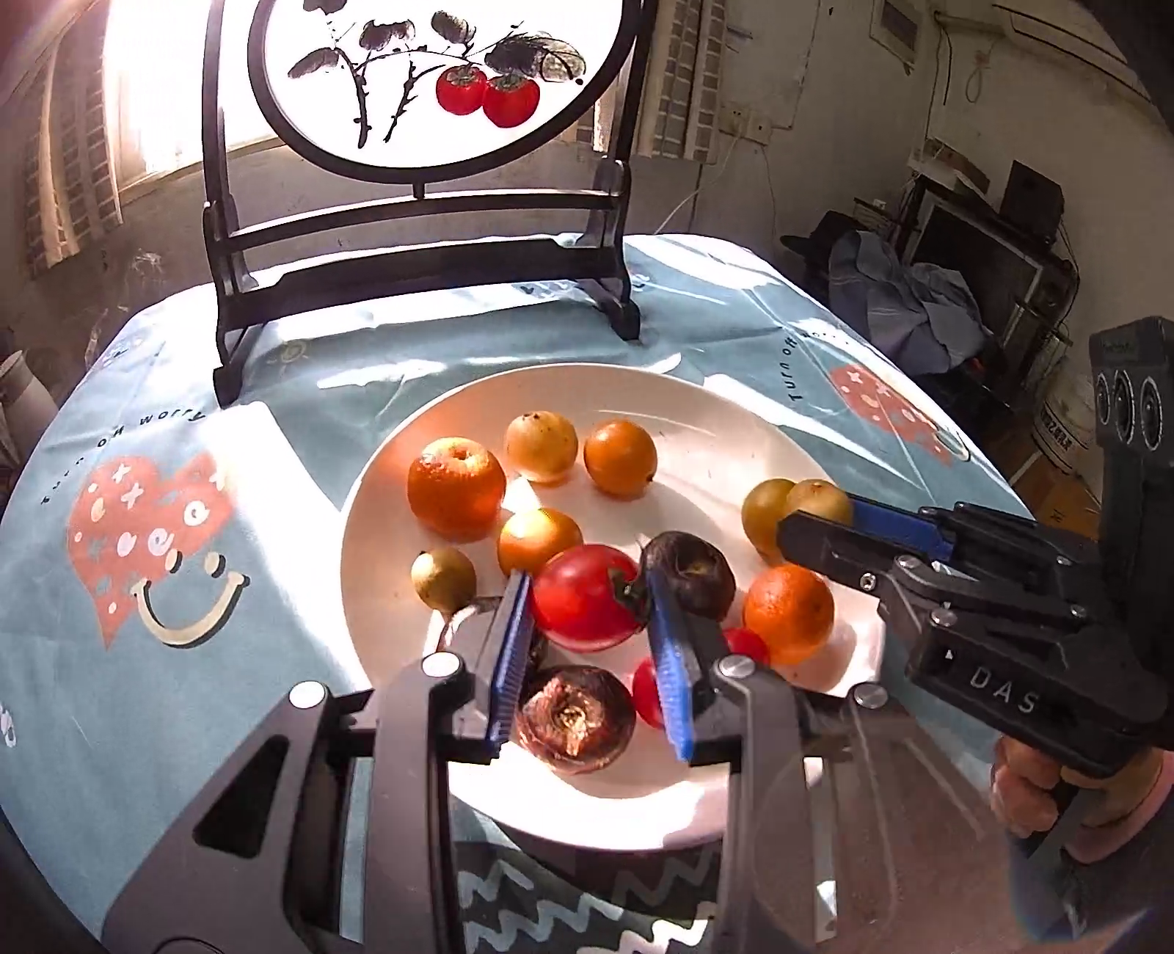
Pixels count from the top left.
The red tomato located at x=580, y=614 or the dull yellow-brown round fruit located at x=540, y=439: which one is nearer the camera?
red tomato
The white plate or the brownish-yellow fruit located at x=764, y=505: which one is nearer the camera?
white plate
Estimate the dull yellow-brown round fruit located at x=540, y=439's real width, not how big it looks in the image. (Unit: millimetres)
37
